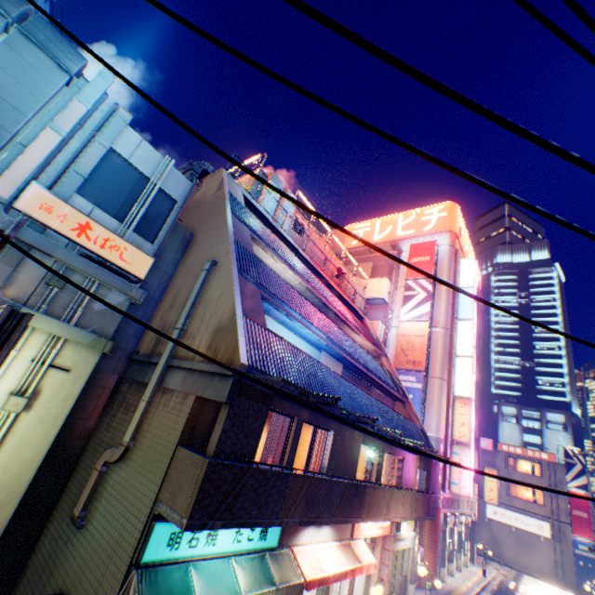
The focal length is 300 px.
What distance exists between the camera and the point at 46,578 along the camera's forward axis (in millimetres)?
7094

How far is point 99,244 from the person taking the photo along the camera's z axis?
7.05 m

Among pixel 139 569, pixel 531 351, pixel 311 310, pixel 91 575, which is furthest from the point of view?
pixel 531 351

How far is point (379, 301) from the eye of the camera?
30516mm

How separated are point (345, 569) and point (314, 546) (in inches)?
55.9

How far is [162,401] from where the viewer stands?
310 inches

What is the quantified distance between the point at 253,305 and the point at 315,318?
16.2ft

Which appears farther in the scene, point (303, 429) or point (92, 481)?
point (303, 429)

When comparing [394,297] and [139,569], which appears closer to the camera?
[139,569]

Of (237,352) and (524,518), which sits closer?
(237,352)

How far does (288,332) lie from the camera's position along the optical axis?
42.4 feet

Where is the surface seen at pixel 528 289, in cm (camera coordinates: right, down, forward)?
(5616, -192, 7231)

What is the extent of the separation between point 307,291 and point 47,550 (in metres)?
13.4

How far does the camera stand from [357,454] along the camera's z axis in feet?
43.9

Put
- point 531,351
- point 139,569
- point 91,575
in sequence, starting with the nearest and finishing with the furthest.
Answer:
point 139,569 < point 91,575 < point 531,351

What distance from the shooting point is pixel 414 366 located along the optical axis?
24984 millimetres

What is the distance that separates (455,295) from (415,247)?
6.33 m

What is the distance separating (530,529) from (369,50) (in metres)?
50.6

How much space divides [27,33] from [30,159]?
8.39 ft

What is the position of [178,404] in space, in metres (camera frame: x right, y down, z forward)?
(-2.98, 2.68, 7.41)

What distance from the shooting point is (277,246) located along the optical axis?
1488 centimetres

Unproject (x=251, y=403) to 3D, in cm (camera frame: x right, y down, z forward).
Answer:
(-111, 256, 715)

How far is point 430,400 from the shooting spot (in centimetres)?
2384
